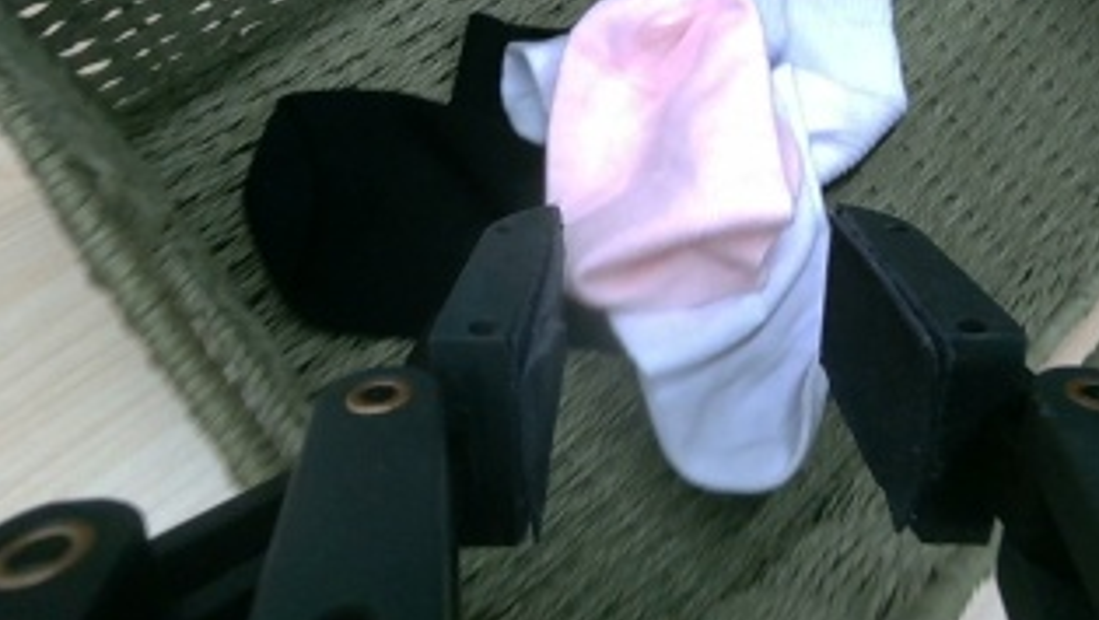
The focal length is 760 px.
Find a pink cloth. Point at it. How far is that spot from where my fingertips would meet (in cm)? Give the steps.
Where the fingertips would meet: at (688, 271), depth ≈ 11.4 cm
Pink cloth: at (670, 155), depth ≈ 21.9 cm
Forward = object depth − fingertip depth = 21.9 − 11.4 = 10.5 cm
Right of the fingertips ≈ 0.4 cm
Down from the fingertips ≈ -2.6 cm
Total distance = √(forward² + right² + down²) = √(10.5² + 0.4² + (-2.6)²) = 10.8 cm
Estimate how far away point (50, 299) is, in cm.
23.7
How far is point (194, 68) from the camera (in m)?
0.262
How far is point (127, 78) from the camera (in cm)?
24.5
